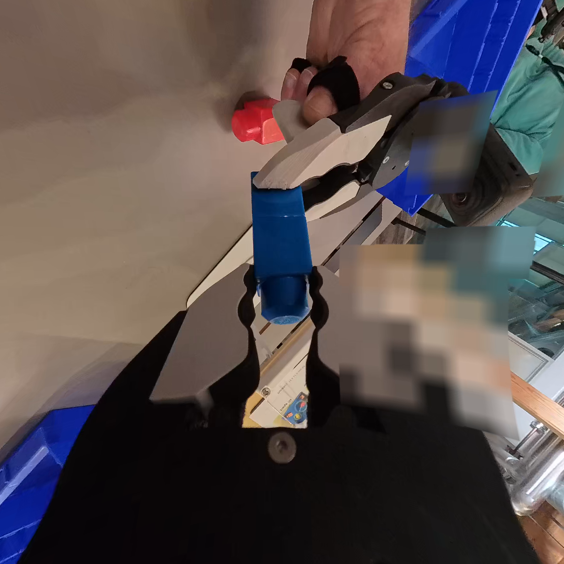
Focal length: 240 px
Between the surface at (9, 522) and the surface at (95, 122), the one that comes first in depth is the surface at (95, 122).
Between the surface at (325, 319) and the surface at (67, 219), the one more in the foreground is the surface at (325, 319).
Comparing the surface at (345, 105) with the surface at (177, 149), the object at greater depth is the surface at (177, 149).
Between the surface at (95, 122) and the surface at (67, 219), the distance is 8 centimetres.
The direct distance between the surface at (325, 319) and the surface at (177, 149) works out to 23 centimetres.
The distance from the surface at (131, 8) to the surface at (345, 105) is 16 centimetres.
